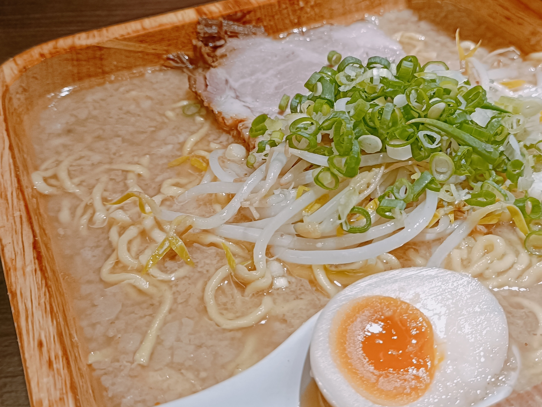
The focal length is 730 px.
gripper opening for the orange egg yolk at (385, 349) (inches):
1
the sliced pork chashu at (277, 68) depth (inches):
11
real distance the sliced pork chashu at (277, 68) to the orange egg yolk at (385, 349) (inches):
5
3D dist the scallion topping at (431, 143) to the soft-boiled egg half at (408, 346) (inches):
3
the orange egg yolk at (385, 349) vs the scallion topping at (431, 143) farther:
scallion topping
